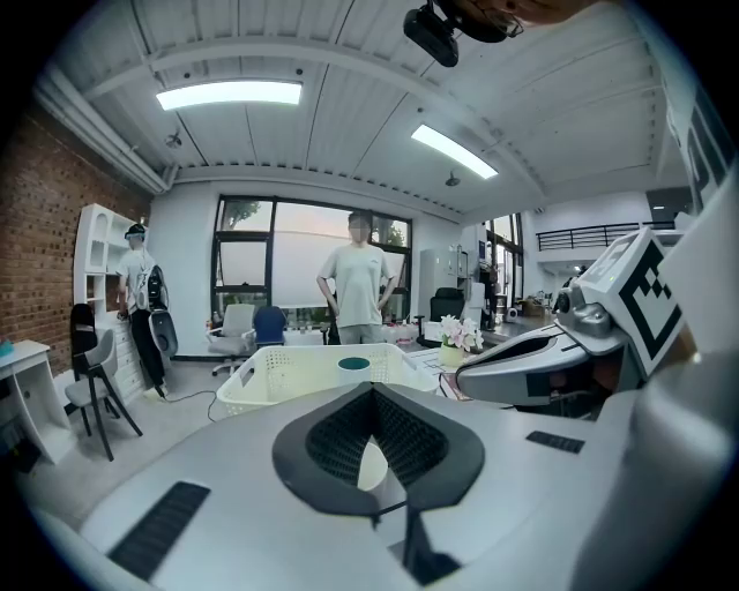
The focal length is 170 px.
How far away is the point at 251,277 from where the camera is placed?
2.440m

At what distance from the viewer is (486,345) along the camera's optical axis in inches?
114.74

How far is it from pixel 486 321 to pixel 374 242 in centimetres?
307.4

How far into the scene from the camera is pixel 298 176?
2.206 metres

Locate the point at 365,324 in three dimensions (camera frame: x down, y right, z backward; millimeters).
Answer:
(214, -29, -1391)

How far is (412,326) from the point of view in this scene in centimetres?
301.1

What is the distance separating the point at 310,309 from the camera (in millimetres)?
2807

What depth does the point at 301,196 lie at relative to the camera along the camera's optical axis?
253.4 centimetres

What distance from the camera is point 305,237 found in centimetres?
270.1

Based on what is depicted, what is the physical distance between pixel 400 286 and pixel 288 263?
2.175 metres

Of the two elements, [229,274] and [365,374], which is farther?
[229,274]

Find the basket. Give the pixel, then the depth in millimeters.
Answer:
[289,380], 417 millimeters

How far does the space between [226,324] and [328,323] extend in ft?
5.070

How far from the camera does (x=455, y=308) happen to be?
2.320 metres

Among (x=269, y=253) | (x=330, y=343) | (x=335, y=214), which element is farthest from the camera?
(x=335, y=214)

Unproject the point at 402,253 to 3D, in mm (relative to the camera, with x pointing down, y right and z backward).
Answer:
(-917, 677, -3454)

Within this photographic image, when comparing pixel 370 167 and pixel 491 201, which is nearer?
pixel 370 167

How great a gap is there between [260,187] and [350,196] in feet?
4.698
